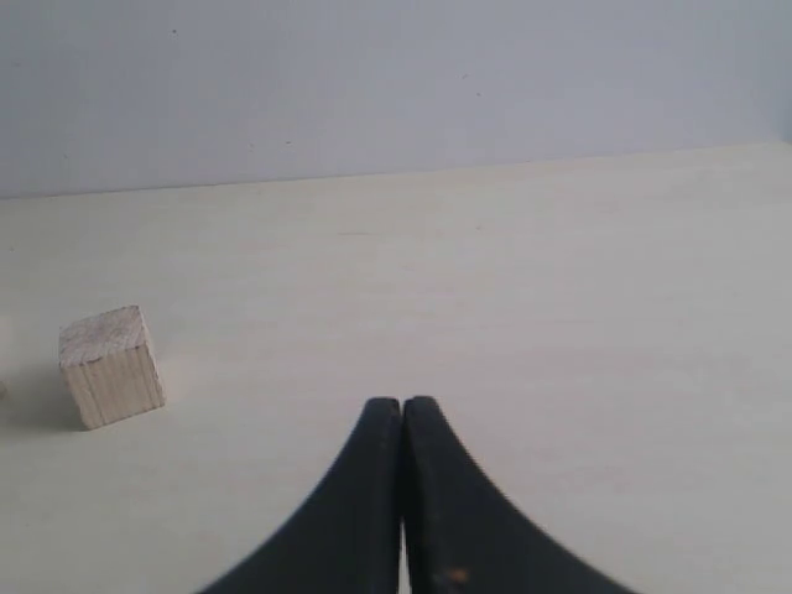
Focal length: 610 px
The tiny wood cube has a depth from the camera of 37cm.
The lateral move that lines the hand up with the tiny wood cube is 17cm left.
